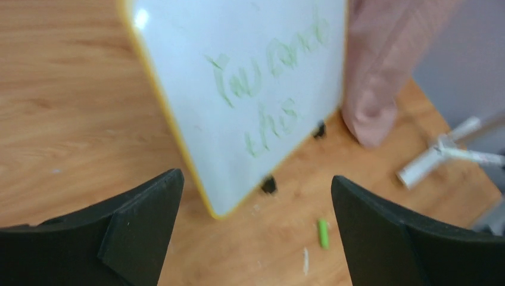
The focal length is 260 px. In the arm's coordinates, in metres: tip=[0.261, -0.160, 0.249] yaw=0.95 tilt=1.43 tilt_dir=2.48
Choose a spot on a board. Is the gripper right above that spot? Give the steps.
Board: pixel (242, 58)
Going straight down, the gripper lands at: (202, 246)
Gap right in the image ~ -0.001 m
Gap up in the image ~ 0.166 m
Image right, in the arm's axes = (cos(yaw), sin(yaw)) = (cos(0.95), sin(0.95)) = (0.582, 0.813)
Image up, in the arm's axes = (-sin(yaw), cos(yaw)) = (-0.813, 0.582)
Move = gap right * image right + gap up * image up = -0.001 * (0.582, 0.813) + 0.166 * (-0.813, 0.582) = (-0.136, 0.096) m
Goal = tip + move = (0.261, -0.160) + (-0.136, 0.096) = (0.125, -0.064) m
Length of the move = sqrt((-0.136)**2 + 0.096**2) = 0.166 m
Lined up (within 0.02 m)? 0.166 >= 0.02, so no
